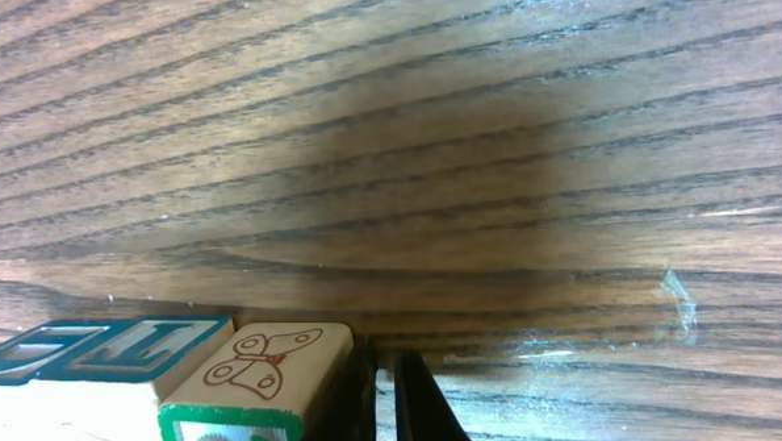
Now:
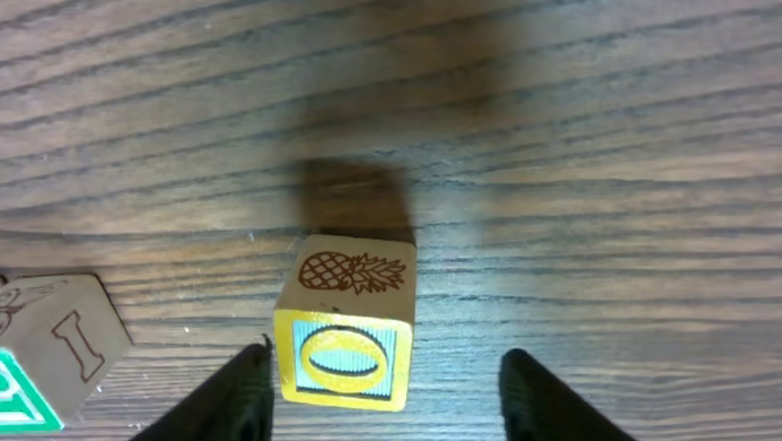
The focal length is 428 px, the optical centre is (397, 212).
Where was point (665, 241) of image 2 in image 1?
out of view
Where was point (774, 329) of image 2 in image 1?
out of view
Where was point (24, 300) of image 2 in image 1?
[281, 349]
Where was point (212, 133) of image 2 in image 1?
[557, 138]
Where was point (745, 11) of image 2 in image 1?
out of view
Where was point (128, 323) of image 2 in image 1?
hidden
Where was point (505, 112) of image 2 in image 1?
out of view
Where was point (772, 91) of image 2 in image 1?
out of view
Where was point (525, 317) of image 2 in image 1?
out of view
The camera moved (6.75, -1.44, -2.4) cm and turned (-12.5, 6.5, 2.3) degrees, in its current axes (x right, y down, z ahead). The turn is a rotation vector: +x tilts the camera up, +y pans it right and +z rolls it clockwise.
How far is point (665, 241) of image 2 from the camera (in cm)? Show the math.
Same point in image 1: out of view, so can't triangulate
Estimated depth ≈ 11.1 cm
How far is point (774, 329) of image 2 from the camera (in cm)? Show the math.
Same point in image 1: out of view, so can't triangulate
Estimated depth ≈ 12.1 cm
